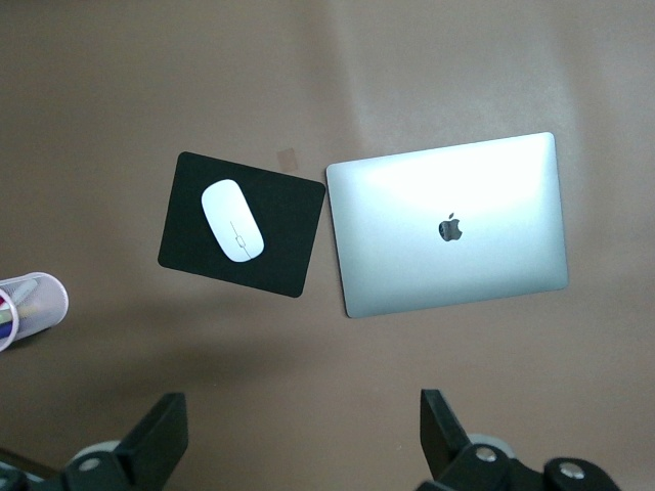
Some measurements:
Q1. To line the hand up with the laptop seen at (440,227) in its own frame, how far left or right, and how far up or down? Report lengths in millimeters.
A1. right: 156 millimetres, then up: 60 millimetres

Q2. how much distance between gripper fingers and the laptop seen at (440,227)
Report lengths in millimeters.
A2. approximately 408 millimetres

